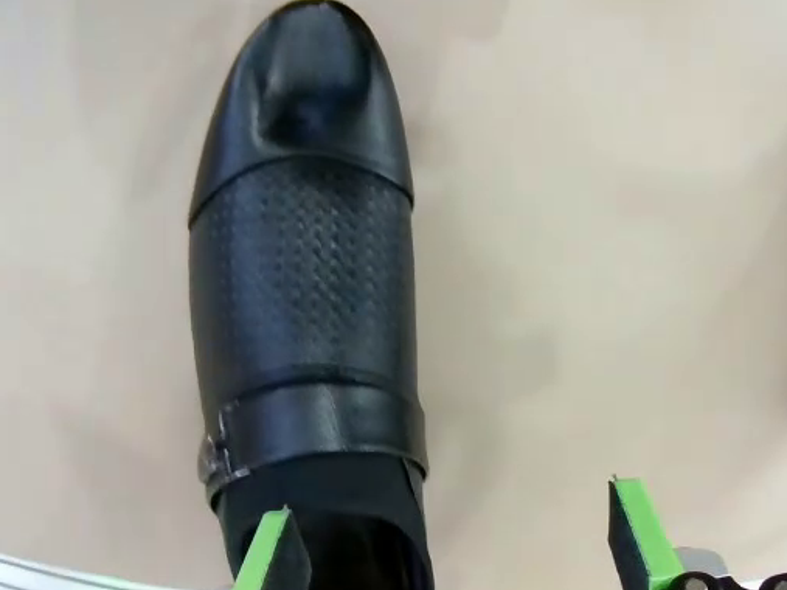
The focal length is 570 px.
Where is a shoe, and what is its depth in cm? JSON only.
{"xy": [303, 270], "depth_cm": 17.2}
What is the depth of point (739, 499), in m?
0.325
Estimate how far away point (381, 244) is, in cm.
18.9
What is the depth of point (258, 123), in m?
0.174
